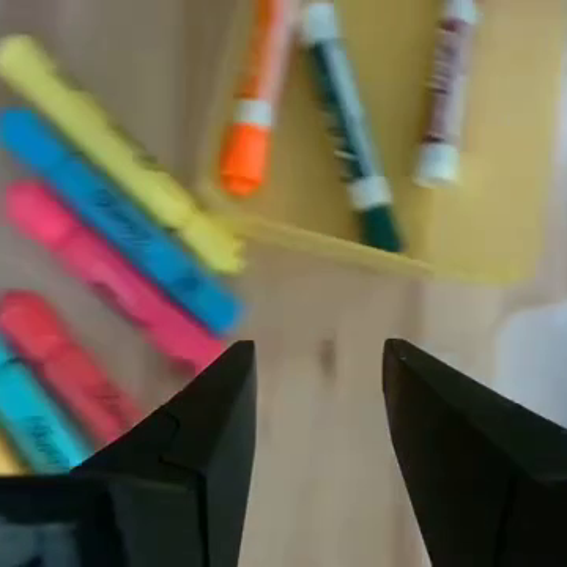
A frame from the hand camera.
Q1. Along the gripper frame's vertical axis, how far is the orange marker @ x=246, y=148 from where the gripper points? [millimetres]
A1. The up/down offset of the orange marker @ x=246, y=148 from the tool axis, in the gripper's frame, is 33 mm up.

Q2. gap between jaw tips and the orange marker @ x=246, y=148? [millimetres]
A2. About 129 mm from the orange marker @ x=246, y=148.

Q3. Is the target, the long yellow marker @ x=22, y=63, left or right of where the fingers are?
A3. Left, I think.

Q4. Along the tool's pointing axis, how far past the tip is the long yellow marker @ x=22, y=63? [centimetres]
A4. About 11.4 cm, forward only.

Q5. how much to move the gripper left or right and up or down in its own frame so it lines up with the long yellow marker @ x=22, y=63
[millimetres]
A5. Go 108 mm to the left and 65 mm up.

